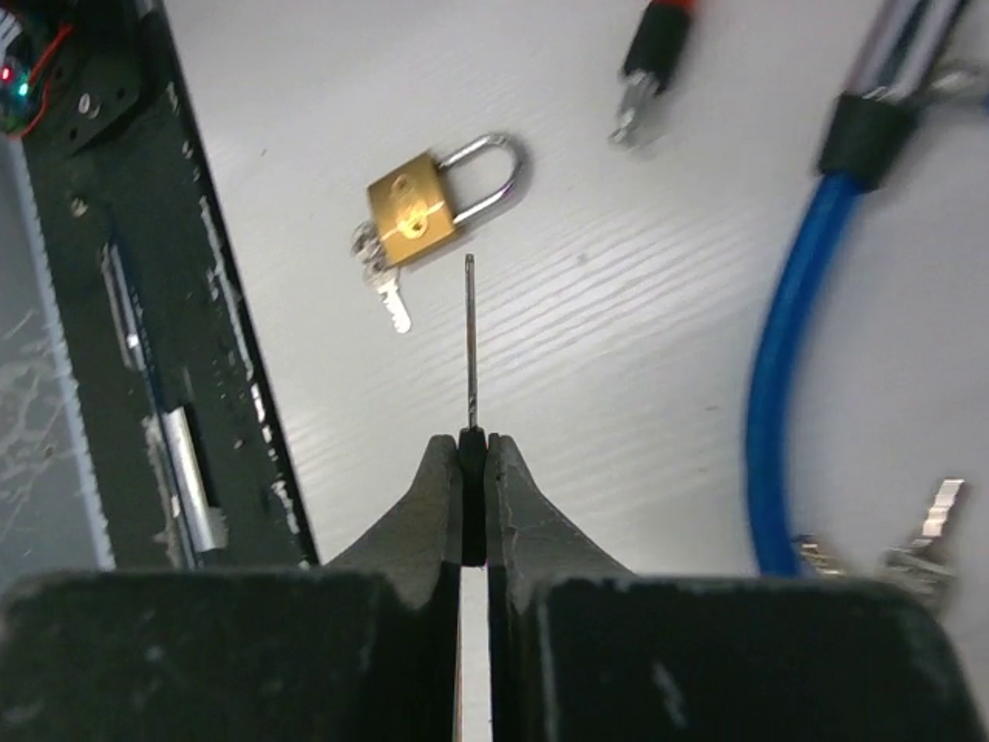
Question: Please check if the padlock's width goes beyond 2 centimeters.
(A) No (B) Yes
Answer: B

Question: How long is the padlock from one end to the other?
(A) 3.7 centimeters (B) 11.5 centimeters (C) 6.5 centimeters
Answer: C

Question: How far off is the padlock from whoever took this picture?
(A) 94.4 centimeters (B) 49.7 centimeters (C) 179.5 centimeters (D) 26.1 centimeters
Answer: D

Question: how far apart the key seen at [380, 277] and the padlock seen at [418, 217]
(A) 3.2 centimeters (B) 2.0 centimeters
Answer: A

